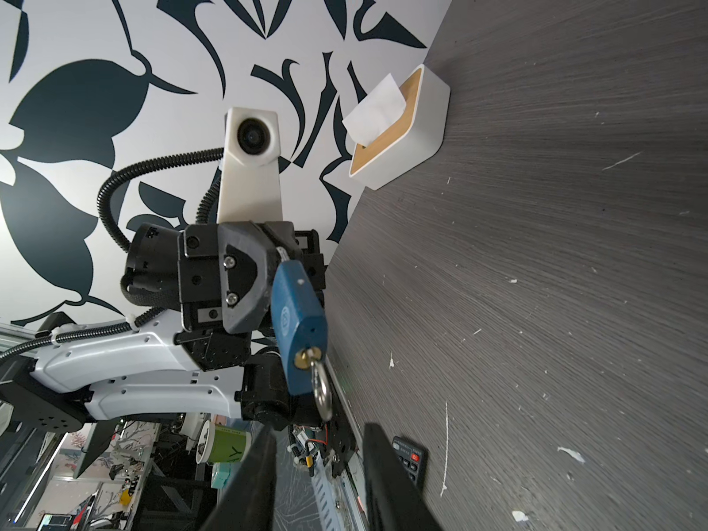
Along the viewing axis, point (521,284) lies beyond point (249,127) by 105mm.
Along the camera's viewing axis, point (510,315) is 294mm out.
The estimated depth of the silver key at (323,390) from the camera is 108mm.
Along the camera's viewing axis, point (245,57) is 548mm out.
From the lens, point (100,171) is about 512mm away.
